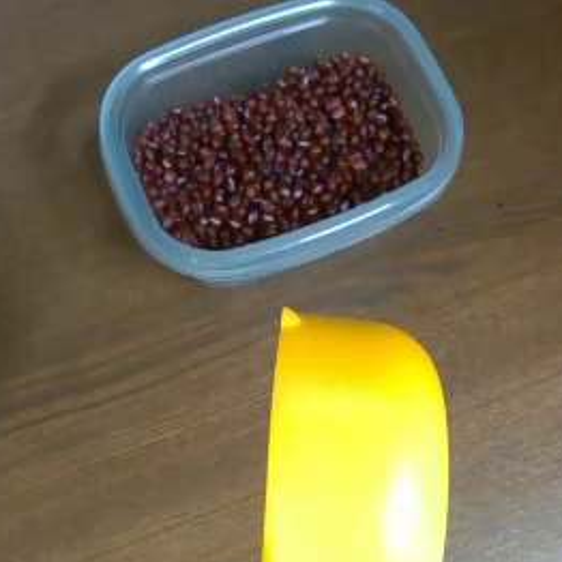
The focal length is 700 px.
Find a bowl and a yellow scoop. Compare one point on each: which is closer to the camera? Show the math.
Bowl: at (224, 61), depth ≈ 33.8 cm
Yellow scoop: at (357, 498), depth ≈ 9.5 cm
Compare the depths: 9.5 < 33.8
Answer: yellow scoop
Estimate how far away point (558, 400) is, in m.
0.370
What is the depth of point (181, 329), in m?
0.370
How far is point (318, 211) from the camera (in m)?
0.344
